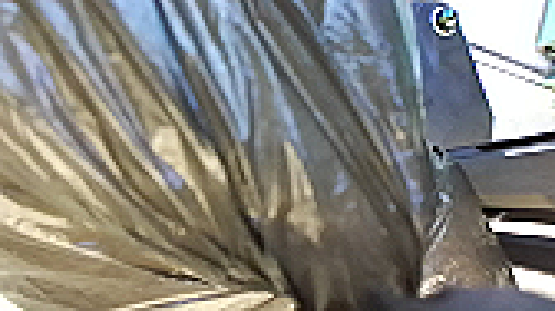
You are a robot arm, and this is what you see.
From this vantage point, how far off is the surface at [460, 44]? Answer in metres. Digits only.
0.558
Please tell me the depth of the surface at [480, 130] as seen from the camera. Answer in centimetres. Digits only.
57.0
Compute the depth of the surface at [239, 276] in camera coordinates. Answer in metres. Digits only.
0.147
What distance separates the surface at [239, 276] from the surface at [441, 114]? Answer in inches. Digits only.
20.5
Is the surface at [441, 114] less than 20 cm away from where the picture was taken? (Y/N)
N
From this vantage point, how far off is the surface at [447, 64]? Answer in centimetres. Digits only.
55.0
